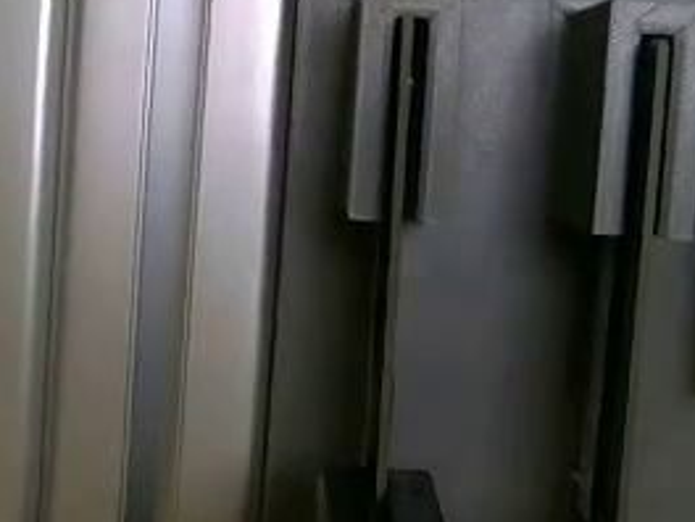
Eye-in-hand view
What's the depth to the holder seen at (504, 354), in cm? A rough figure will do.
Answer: ~18 cm
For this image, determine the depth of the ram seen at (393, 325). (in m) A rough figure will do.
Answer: ~0.17 m
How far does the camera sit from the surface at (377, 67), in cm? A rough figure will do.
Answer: ~16 cm
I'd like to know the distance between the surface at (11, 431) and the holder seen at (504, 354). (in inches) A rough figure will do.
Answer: ~3 in
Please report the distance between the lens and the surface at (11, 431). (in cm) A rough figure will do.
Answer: ~18 cm
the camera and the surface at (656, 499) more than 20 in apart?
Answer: No
